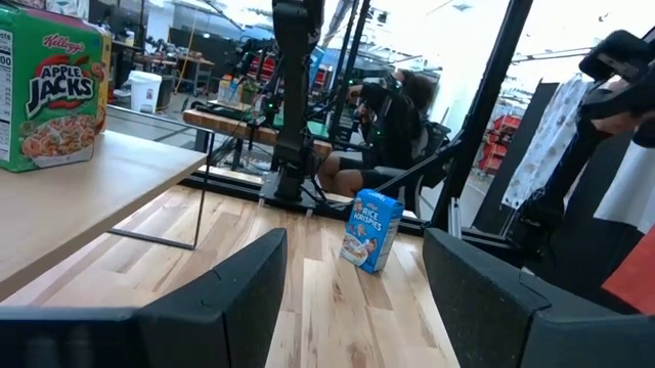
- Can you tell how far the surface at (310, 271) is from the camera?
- About 52.0 cm
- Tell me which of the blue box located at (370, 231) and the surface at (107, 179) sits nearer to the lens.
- The surface at (107, 179)
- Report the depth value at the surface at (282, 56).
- About 64.6 cm
